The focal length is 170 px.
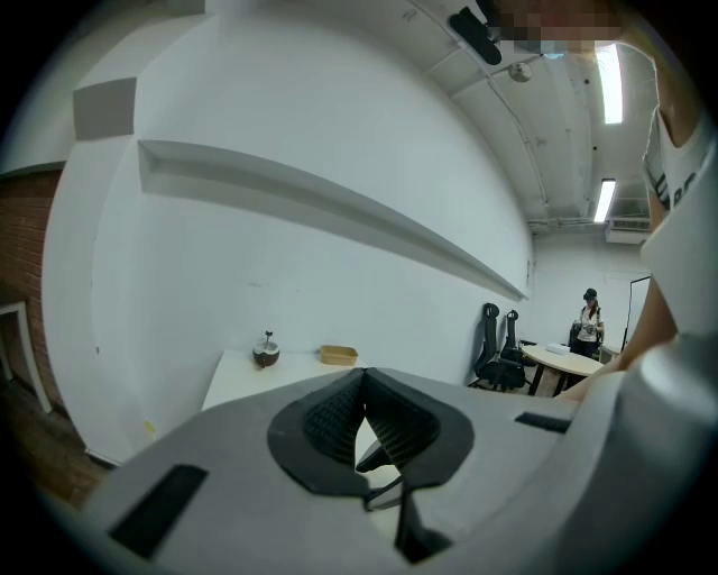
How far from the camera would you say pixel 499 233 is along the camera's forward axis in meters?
1.556

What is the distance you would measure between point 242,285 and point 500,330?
3243 millimetres

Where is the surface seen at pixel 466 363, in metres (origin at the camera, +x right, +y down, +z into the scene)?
(1.193, 0.879, 1.650)

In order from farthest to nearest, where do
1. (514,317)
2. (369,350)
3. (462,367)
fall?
(514,317), (462,367), (369,350)

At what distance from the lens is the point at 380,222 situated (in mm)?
919

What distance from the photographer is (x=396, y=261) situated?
99.4 centimetres

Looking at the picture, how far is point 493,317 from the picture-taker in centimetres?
170.5

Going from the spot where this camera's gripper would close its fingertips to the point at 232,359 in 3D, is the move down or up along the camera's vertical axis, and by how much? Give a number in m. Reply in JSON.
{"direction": "down", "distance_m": 0.230}

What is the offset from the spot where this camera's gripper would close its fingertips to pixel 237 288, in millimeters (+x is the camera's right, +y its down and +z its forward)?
(-510, -45, 492)

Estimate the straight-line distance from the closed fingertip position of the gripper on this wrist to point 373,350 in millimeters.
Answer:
915

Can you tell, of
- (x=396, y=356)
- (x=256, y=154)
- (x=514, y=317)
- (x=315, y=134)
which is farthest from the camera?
(x=514, y=317)

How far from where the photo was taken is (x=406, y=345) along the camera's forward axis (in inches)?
43.33

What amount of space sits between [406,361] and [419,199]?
41.12 inches

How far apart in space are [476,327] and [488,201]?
4.439 ft

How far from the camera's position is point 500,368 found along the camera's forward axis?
1.477 m

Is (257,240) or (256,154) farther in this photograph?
(257,240)

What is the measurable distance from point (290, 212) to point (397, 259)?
64.0 centimetres

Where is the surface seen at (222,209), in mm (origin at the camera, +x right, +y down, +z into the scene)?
(-558, -310, 541)

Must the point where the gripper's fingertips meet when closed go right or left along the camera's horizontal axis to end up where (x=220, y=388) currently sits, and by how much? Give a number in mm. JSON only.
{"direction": "left", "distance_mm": 417}

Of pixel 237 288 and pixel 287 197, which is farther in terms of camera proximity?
pixel 287 197

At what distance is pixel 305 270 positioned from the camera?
2.419 feet

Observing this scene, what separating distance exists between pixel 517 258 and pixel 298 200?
9.985ft

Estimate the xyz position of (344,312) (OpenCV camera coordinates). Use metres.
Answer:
(-0.081, 0.136, 0.850)

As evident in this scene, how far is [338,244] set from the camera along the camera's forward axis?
2.642ft

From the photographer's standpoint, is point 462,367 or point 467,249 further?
point 462,367

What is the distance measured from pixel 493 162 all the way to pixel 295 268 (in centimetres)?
257.2

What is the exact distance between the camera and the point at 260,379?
0.478 meters
